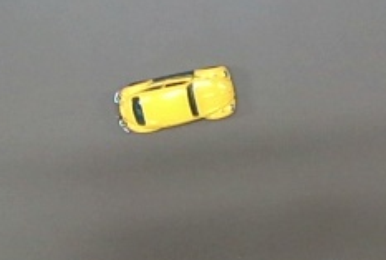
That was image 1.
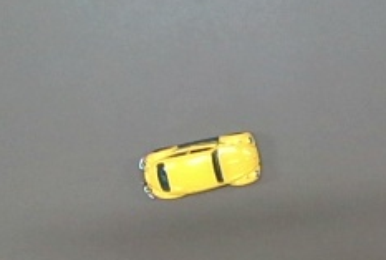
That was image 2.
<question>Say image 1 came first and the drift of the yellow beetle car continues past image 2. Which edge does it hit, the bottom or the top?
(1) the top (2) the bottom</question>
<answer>2</answer>
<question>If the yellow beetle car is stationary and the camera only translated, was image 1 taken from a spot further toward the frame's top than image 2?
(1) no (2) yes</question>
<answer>1</answer>
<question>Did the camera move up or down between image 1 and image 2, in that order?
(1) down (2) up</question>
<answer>2</answer>
